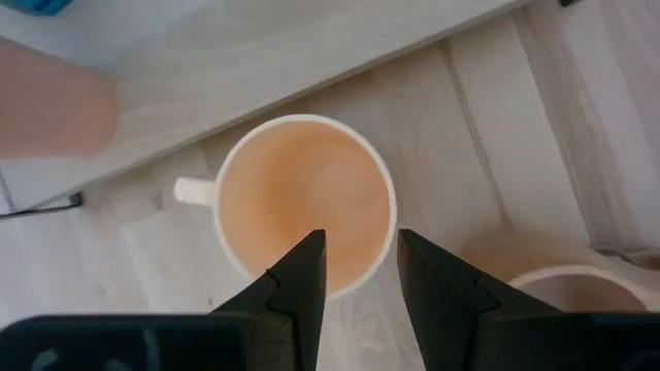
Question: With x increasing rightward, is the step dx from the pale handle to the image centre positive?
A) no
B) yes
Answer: B)

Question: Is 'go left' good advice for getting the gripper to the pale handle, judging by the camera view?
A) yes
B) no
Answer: A)

